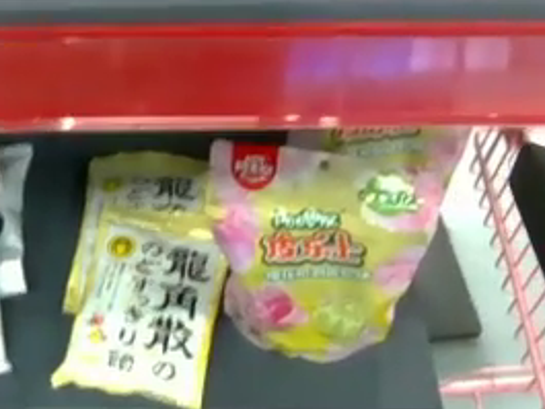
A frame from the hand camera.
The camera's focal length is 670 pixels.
The camera depth at the surface at column 311, row 241 is 20.6 inches.
The surface at column 114, row 155 and the surface at column 165, row 403 differ in depth, and the closer of them is the surface at column 165, row 403.
The camera is separated from the surface at column 235, row 266 by 21.5 inches.
In the real scene, the surface at column 165, row 403 and the surface at column 235, row 266 are separated by 5.4 inches, point to point.
The surface at column 268, row 25 sits 9.8 inches from the camera.
